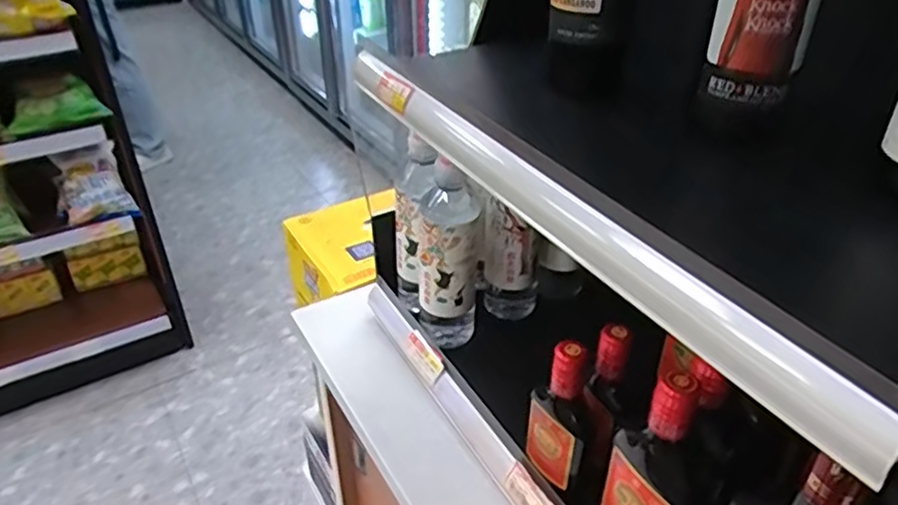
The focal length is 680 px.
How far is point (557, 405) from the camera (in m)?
0.543
